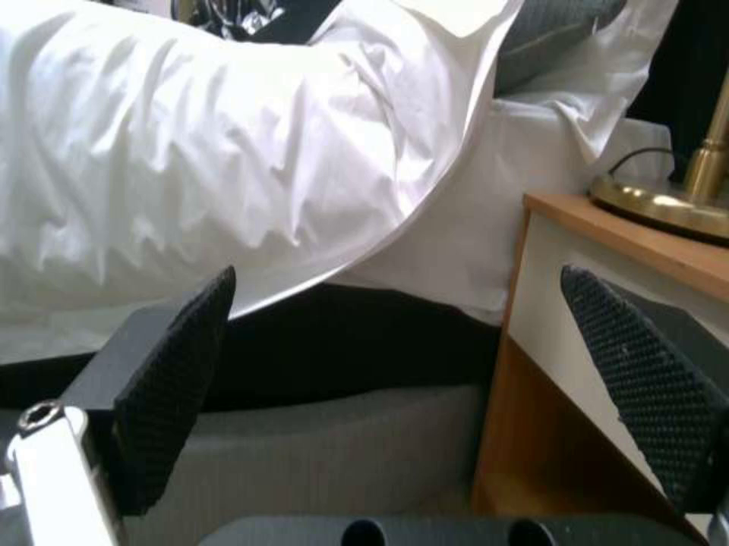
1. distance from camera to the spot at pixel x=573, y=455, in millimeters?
Roughly 679 mm from the viewpoint.
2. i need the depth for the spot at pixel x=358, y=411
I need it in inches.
It's 22.7 in away.
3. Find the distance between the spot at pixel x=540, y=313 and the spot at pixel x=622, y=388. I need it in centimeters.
Close to 44.4 cm.
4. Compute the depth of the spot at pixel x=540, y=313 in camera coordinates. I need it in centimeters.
About 50.2 cm from the camera.
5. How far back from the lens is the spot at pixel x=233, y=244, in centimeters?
Estimated at 39.9 cm.
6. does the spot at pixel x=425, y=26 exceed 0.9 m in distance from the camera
no
